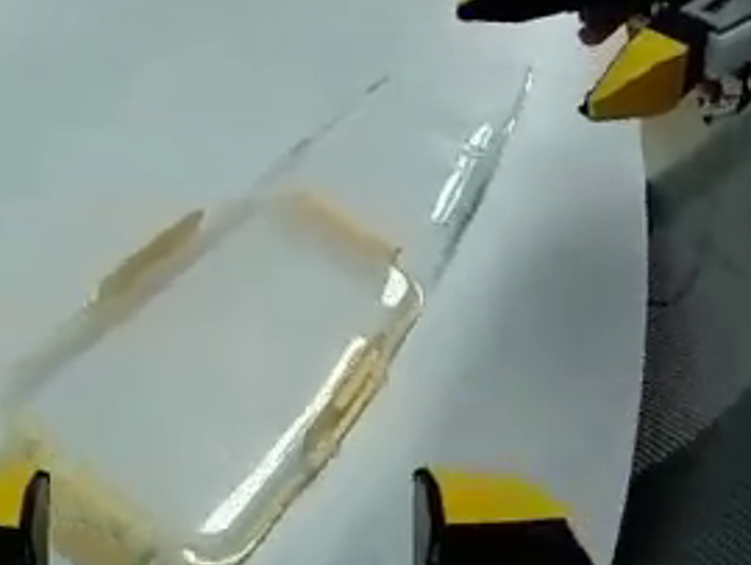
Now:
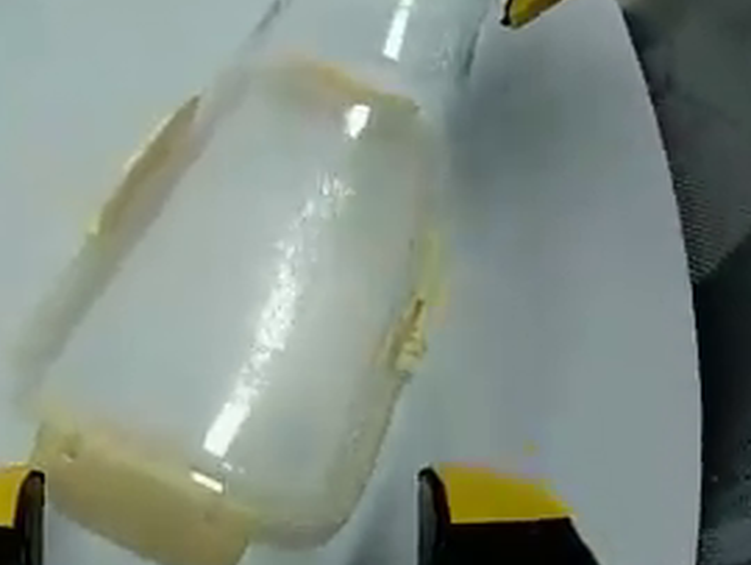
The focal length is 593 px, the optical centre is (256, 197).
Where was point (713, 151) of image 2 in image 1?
[696, 328]
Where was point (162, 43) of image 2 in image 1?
[196, 158]
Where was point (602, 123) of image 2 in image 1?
[582, 291]
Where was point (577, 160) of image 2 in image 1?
[544, 321]
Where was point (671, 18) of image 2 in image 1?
[690, 194]
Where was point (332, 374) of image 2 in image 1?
[252, 456]
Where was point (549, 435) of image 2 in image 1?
hidden
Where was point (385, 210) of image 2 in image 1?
[342, 335]
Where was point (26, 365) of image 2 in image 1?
[13, 388]
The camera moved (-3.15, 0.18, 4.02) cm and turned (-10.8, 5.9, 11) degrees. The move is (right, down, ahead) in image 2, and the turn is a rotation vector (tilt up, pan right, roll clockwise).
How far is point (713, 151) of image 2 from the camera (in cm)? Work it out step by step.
Same point in image 1: (696, 328)
Lens distortion: too large to triangulate
Estimated depth ≈ 29.1 cm
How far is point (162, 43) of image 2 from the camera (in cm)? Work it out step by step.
Same point in image 1: (196, 158)
Lens distortion: small
Corrected for the turn = (196, 158) rotated by (10.8, -5.9, -11) degrees = (113, 61)
Parallax in x = 113 - 162 = -49 px
Pixels from centre = 113 - 256 = -143 px
Depth = (focal length * move right - pixels from centre * move ahead) / parallax = (593 * (-3.15) - (-143) * 4.02) / (-49) = (-1867.95 - (-574.86)) / (-49) = -1293.09 / (-49) = 26.4 cm
